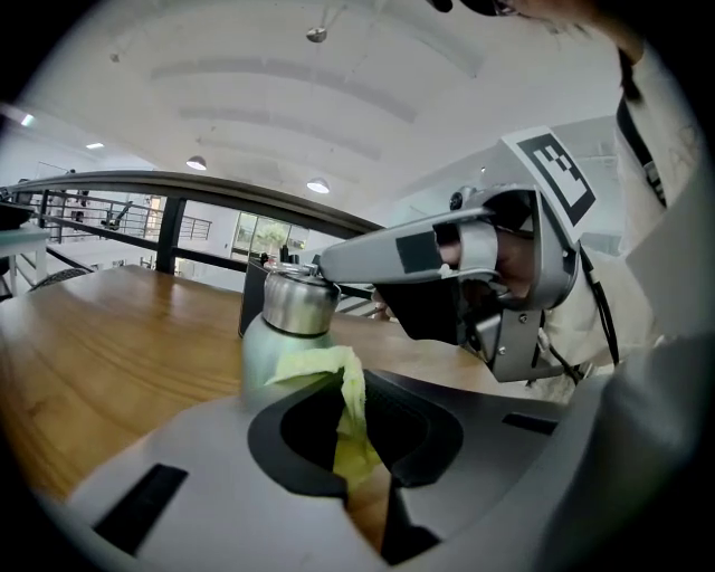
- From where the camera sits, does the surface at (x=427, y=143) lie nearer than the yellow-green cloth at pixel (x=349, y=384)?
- no
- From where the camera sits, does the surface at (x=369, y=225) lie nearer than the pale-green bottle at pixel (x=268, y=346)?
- no
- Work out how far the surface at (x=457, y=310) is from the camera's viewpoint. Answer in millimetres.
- 114 mm
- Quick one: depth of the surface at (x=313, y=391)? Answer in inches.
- 2.9 in
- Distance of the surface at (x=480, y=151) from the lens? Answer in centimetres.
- 110.6 cm
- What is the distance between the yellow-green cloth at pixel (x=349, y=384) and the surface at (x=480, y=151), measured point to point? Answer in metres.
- 2.039 m
